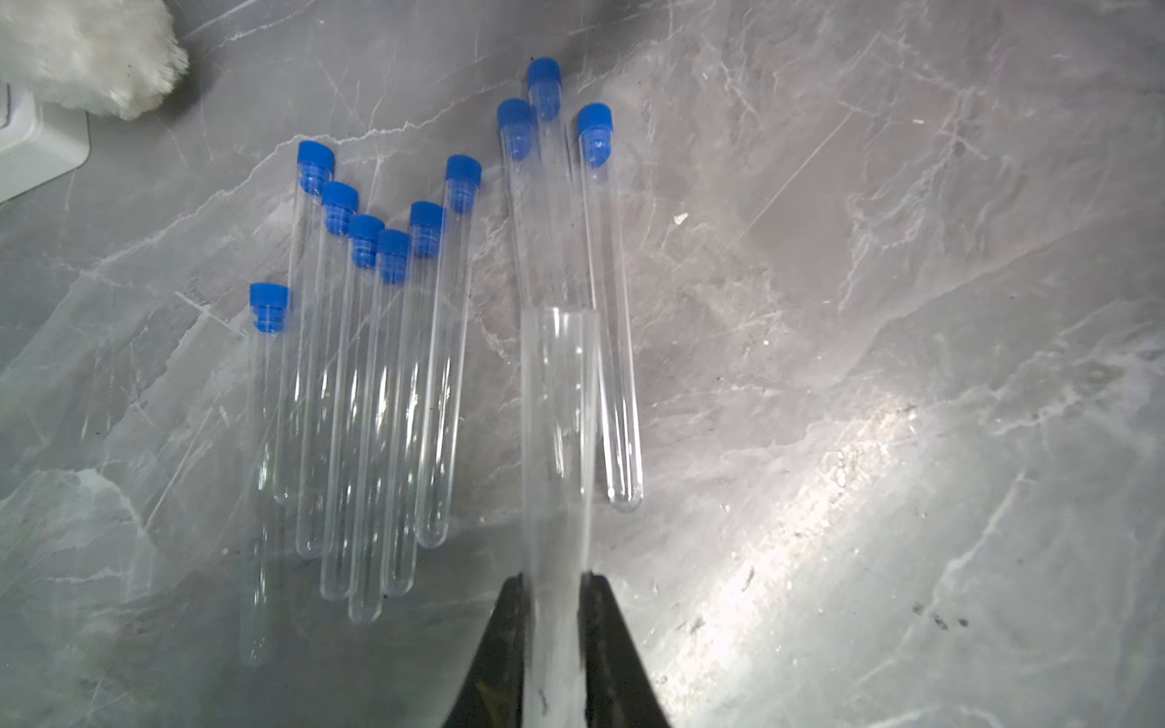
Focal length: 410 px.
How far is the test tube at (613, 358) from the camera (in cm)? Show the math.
True size ~ 16.5 cm
Endpoints: (592, 104), (627, 511)
Apparent size = sqrt((627 - 592)**2 + (511 - 104)**2) = 409 px
Distance = focal length * true size / apparent size = 410 * 16.5 / 409 = 16.5 cm
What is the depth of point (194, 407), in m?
0.202
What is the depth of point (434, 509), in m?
0.177
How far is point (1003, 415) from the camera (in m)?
0.149
